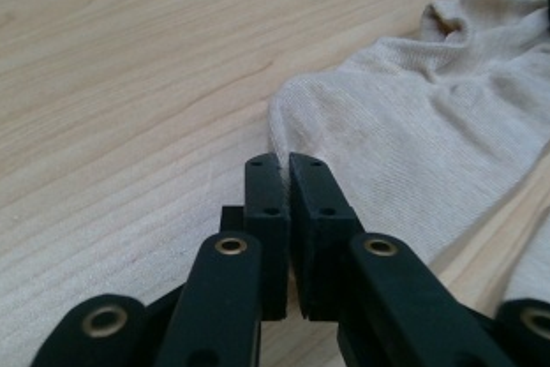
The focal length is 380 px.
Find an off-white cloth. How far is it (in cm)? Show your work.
Location: (431, 120)
Edge pixels: (376, 42), (512, 187)
Size in pixels = √((512 - 376)² + (187 - 42)²) = 199 px
Actual size ≈ 8.4 cm
Depth = focal length × actual size / size in pixels = 380 × 8.4 / 199 = 16.0 cm
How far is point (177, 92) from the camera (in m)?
0.167
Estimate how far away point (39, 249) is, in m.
0.125
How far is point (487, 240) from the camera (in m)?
0.131
